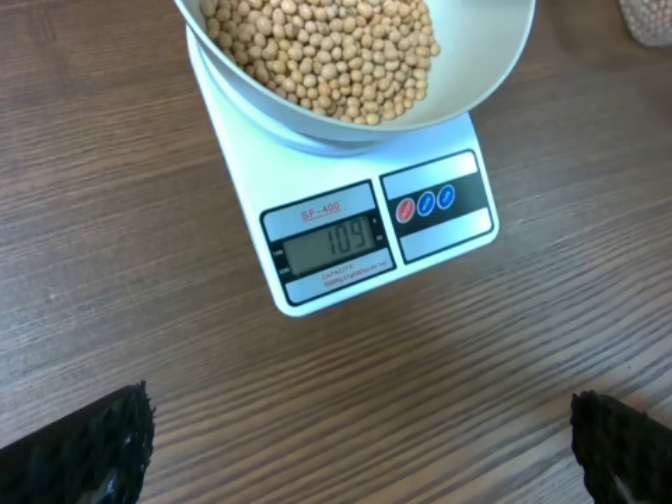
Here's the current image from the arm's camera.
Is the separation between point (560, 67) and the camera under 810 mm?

yes

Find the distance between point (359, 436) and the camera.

Around 271 mm.

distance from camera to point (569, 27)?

Around 331 mm.

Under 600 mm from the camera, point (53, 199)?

yes

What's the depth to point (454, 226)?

Estimated at 280 mm.

